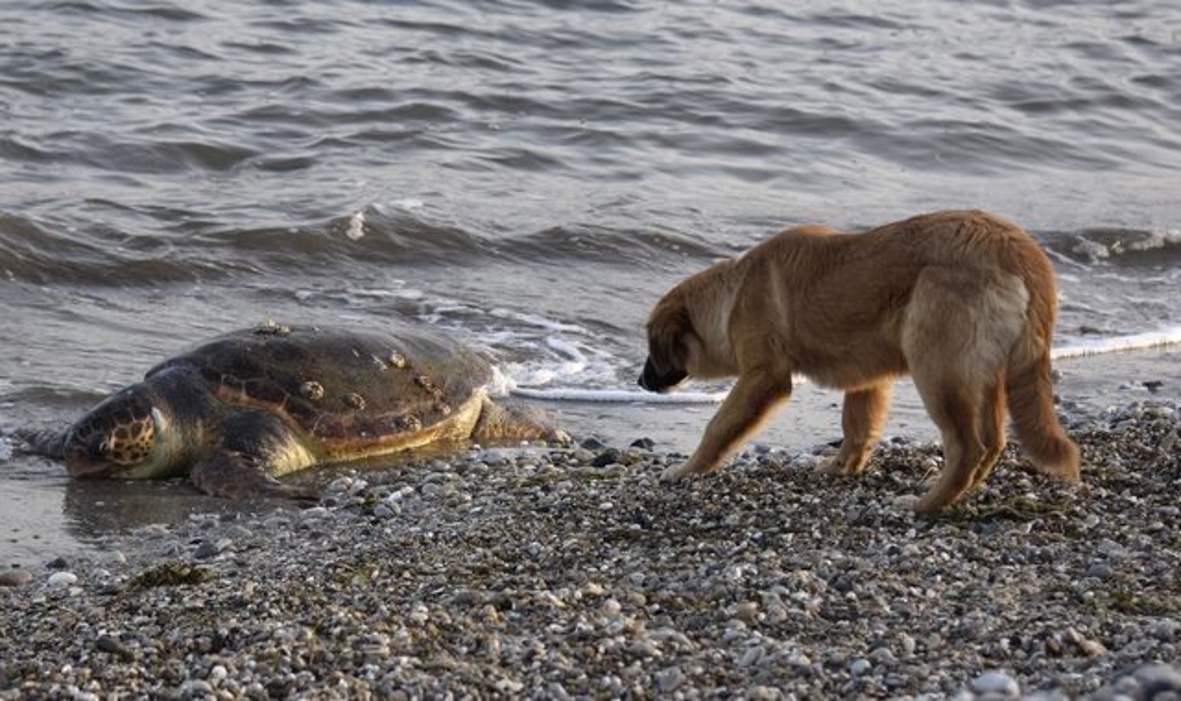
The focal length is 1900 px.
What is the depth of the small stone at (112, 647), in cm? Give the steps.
Opposite edges: (95, 640), (134, 655)
Actual size ≈ 12.7 cm
Apparent size = √((134 − 95)² + (655 − 640)²) = 42 px
Distance from the camera = focal length × actual size ÷ apparent size = 1900 × 12.7 ÷ 42 = 574.5 cm
